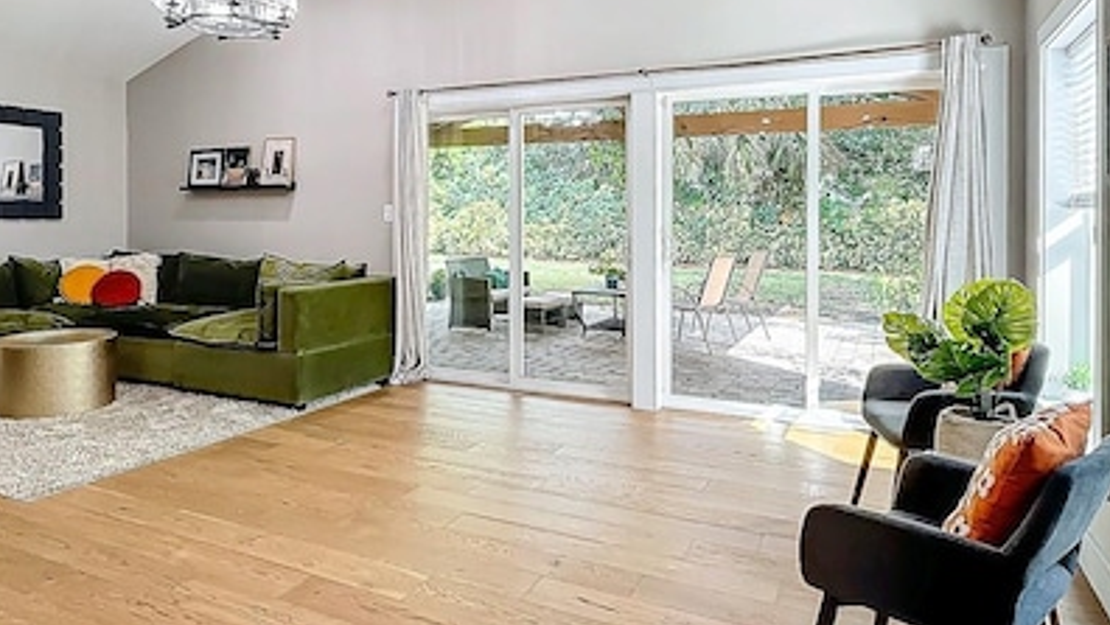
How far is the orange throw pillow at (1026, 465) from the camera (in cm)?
152.2
